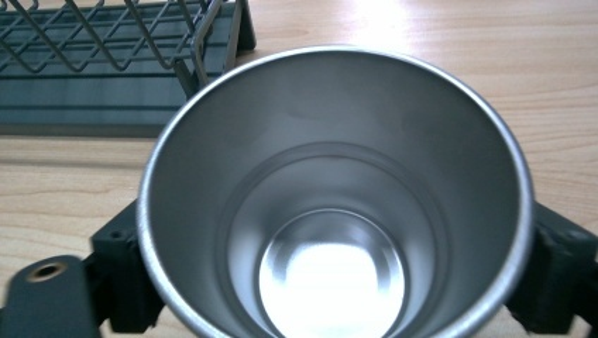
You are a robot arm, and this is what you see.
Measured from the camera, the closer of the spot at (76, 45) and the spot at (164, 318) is the spot at (164, 318).
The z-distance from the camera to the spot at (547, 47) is 20.1 centimeters.
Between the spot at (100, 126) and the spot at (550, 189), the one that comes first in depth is the spot at (550, 189).
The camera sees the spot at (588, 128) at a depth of 16.0 centimeters.
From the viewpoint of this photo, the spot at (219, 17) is 19.7 centimeters away.
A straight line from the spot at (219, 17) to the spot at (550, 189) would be 20.8 centimeters long.
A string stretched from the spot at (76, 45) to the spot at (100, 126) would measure 6.2 centimeters.
